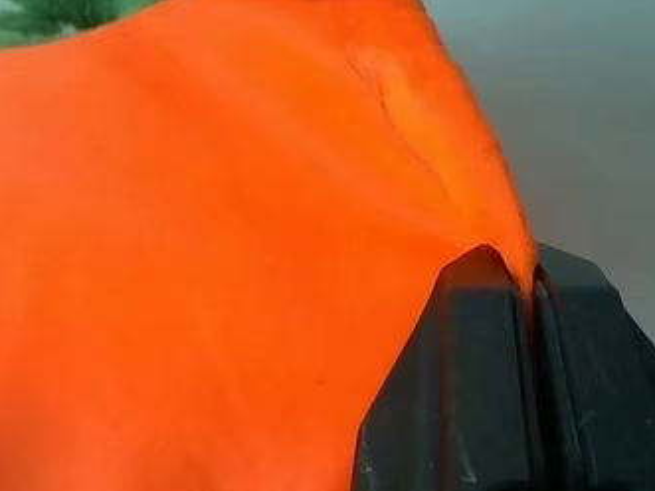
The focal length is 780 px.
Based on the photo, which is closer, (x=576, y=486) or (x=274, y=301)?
(x=576, y=486)

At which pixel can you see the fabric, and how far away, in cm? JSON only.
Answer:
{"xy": [101, 323], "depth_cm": 12.1}

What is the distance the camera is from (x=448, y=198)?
10.5cm

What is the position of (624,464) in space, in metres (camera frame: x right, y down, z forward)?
(0.023, 0.017, 0.060)

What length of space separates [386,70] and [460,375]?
0.070m

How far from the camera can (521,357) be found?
0.232ft

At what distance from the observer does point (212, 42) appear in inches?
6.17

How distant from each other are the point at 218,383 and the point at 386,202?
0.038m

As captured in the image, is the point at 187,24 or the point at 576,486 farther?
the point at 187,24

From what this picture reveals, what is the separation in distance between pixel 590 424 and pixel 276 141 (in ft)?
0.299

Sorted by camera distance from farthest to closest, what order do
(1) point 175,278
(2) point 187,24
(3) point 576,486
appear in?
(2) point 187,24, (1) point 175,278, (3) point 576,486

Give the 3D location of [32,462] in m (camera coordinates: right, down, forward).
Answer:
(-0.038, 0.028, 0.109)

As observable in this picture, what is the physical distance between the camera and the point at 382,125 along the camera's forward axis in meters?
0.127

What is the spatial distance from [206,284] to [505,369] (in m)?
0.066

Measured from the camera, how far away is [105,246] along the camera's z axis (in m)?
0.132

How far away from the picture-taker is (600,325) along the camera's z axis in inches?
2.81

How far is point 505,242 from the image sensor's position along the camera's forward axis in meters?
0.088

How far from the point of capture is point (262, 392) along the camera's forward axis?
0.357ft
